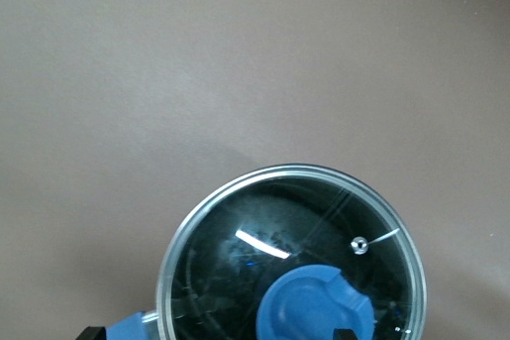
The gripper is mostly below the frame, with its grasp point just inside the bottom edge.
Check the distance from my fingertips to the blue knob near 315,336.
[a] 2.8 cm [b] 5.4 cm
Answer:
b
